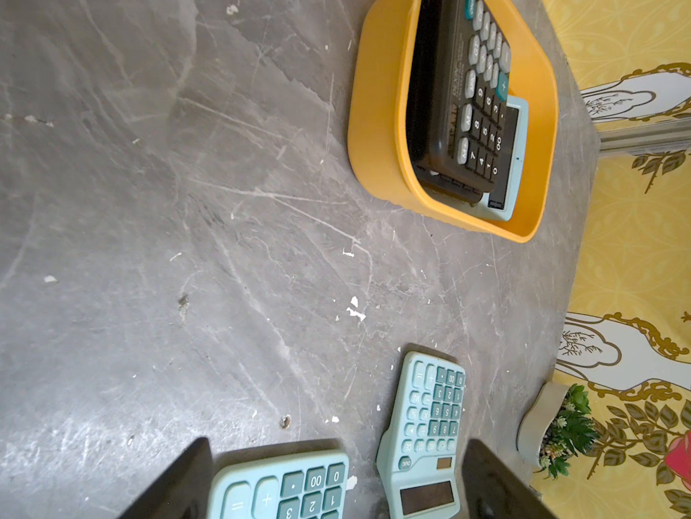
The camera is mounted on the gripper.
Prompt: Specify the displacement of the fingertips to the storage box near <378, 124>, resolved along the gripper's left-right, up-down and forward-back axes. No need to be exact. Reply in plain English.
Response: That's 0.03 m right, 0.08 m up and 0.16 m forward.

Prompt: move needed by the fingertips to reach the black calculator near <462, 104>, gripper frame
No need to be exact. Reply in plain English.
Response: You'd move 0.09 m right, 0.09 m up and 0.19 m forward.

